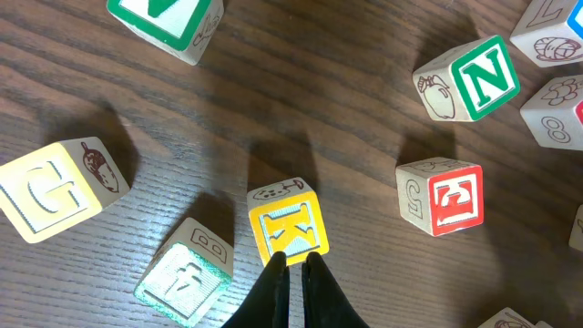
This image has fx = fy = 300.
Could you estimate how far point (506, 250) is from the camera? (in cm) 18.8
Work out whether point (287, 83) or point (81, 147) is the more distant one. point (287, 83)
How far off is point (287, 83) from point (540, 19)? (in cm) 13.5
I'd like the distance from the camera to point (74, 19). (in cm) 12.7
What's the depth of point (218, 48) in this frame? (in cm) 13.9
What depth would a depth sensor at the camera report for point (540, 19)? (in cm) 15.1
